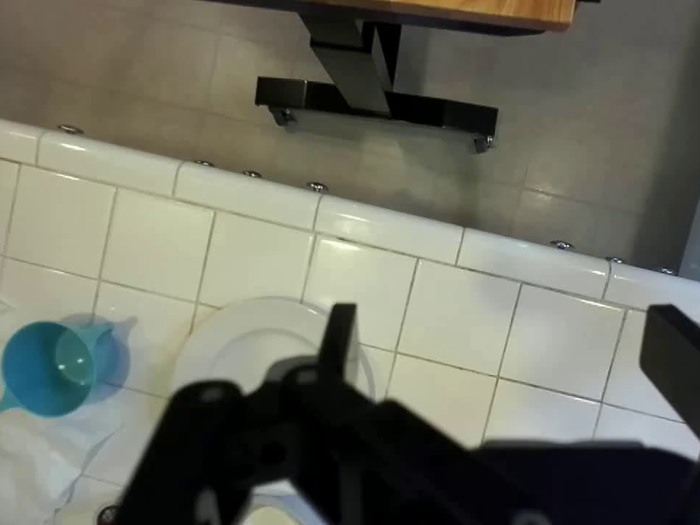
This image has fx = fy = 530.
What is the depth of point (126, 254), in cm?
58.2
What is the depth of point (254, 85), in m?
1.518
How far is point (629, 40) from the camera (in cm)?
142.7
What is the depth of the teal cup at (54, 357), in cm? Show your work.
Actual span: about 9.5 cm
Edge pixels: (53, 416), (55, 322)
Span in pixels = sqrt((55 - 53)^2 + (416 - 322)^2) = 94 px
Distance = focal length * actual span / span in pixels = 530 * 9.5 / 94 = 53.6 cm
